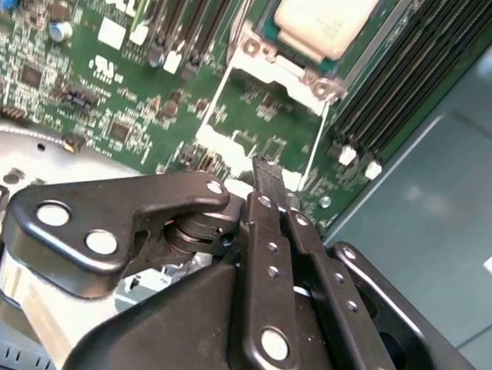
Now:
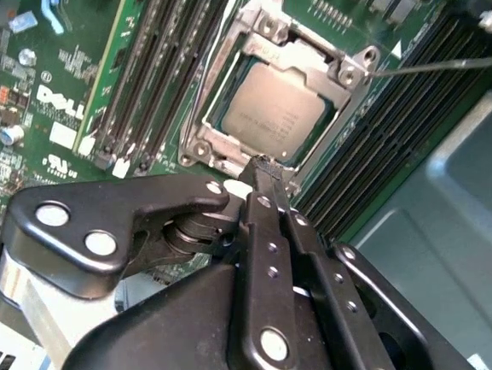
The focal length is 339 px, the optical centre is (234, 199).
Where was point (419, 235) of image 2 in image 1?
[474, 128]
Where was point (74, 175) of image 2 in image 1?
[120, 80]
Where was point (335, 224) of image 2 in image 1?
[380, 134]
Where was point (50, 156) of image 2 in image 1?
[97, 58]
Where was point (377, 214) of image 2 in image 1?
[423, 123]
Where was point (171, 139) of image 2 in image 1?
[221, 38]
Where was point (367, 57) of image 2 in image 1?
out of view
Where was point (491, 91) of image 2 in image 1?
out of view
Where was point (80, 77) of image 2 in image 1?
out of view
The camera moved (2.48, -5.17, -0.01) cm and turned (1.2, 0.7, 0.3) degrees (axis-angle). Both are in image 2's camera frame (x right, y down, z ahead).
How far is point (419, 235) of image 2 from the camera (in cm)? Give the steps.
In image 1: (474, 128)
Lens distortion: small
With the camera's turn undone = (474, 128) rotated by (-1.2, -0.7, -0.3) degrees = (467, 135)
Parallax in y = 135 − 235 = -100 px
Pixels from centre = 135 − 199 = -64 px
Depth = (focal length × move down − pixels from centre × move ahead) / parallax = (339 × (-5.17) − (-64) × (-0.01)) / (-100) = (-1752.63 − 0.64) / (-100) = -1753.27 / (-100) = 17.5 cm
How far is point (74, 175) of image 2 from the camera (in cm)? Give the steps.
In image 1: (120, 80)
Lens distortion: small
With the camera's turn undone = (120, 80) rotated by (-1.2, -0.7, -0.3) degrees = (116, 88)
Parallax in y = 88 − 175 = -87 px
Pixels from centre = 88 − 199 = -111 px
Depth = (focal length × move down − pixels from centre × move ahead) / parallax = (339 × (-5.17) − (-111) × (-0.01)) / (-87) = (-1752.63 − 1.11) / (-87) = -1753.74 / (-87) = 20.2 cm
